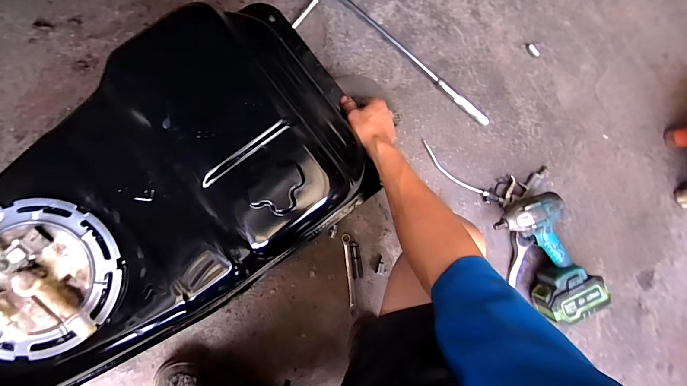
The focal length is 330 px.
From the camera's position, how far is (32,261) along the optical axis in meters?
0.37

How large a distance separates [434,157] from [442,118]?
94 millimetres

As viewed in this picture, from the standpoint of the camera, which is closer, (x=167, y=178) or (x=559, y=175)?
(x=167, y=178)

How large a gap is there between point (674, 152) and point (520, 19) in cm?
48.2

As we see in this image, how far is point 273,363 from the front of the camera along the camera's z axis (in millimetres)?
690

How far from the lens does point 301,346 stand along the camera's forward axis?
70.7 centimetres

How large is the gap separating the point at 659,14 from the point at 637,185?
1.465 ft

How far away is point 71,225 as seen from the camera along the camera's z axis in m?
0.39

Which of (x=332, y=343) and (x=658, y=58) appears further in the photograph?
(x=658, y=58)

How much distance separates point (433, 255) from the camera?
1.211ft

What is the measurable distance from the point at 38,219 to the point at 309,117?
1.145 feet

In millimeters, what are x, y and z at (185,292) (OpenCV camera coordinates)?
(-201, 126, 416)

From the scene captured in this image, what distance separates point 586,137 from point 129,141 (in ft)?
3.11

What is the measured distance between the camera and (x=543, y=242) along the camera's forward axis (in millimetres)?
682

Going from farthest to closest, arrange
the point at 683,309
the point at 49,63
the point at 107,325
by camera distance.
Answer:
the point at 683,309, the point at 49,63, the point at 107,325

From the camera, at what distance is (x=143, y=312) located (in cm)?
40.9

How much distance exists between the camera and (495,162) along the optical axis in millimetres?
745

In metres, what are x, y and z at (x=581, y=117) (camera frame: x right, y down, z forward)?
(0.588, -0.188, 0.808)

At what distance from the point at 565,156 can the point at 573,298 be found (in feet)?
1.08

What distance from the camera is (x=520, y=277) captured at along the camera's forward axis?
2.428 feet

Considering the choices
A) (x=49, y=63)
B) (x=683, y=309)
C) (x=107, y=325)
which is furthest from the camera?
(x=683, y=309)

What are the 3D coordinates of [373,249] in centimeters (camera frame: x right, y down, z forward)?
(7.0, 13.0, 74.6)
